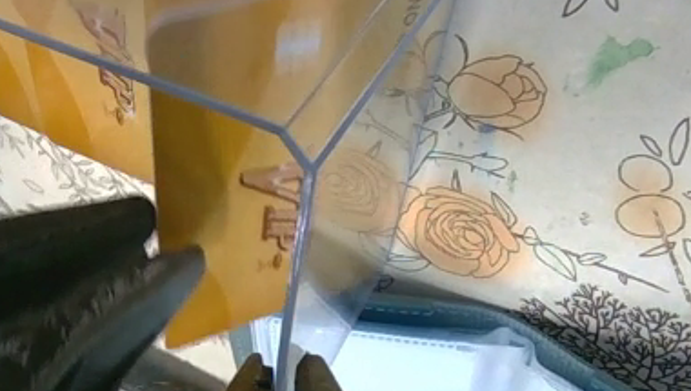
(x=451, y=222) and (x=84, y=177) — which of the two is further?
(x=84, y=177)

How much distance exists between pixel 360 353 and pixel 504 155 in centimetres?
7.7

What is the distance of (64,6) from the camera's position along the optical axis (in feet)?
0.60

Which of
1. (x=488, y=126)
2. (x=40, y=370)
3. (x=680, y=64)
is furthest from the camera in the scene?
(x=488, y=126)

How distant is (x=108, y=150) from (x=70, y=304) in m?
0.10

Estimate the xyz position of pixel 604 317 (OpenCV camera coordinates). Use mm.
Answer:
(58, 28, 180)

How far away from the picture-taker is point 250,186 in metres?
0.15

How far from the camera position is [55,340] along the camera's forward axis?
10.5cm

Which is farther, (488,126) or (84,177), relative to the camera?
(84,177)

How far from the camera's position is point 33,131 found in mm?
232

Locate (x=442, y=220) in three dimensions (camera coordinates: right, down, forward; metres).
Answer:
(0.022, 0.006, 0.184)

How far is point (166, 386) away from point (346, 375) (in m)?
0.11

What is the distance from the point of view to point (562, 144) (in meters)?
0.16

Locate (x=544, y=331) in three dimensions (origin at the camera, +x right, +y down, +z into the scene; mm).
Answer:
(48, 33, 191)

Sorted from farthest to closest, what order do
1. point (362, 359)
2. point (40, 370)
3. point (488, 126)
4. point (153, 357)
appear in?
point (153, 357)
point (362, 359)
point (488, 126)
point (40, 370)

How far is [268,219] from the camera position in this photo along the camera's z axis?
0.509 ft

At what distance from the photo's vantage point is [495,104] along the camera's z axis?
0.519ft

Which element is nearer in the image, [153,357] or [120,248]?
[120,248]

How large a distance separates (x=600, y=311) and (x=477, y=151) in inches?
1.89

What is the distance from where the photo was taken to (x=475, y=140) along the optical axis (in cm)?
16.5

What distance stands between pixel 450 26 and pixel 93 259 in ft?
0.26

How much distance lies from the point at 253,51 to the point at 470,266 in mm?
77

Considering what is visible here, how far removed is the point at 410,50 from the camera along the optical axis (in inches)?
5.84
